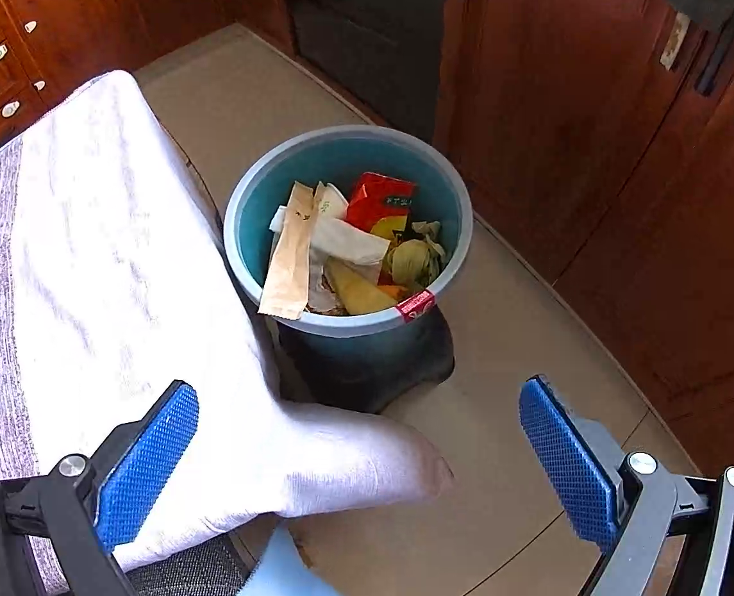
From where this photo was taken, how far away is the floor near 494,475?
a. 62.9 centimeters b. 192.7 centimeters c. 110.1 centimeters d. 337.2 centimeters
a. 62.9 centimeters
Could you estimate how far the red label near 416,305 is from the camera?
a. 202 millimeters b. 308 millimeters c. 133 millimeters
b. 308 millimeters
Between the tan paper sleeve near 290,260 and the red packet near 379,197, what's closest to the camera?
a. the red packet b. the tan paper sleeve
b. the tan paper sleeve
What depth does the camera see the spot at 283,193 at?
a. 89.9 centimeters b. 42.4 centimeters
b. 42.4 centimeters
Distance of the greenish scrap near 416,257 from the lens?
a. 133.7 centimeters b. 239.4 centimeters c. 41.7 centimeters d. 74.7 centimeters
c. 41.7 centimeters
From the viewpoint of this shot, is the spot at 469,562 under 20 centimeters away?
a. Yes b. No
b. No
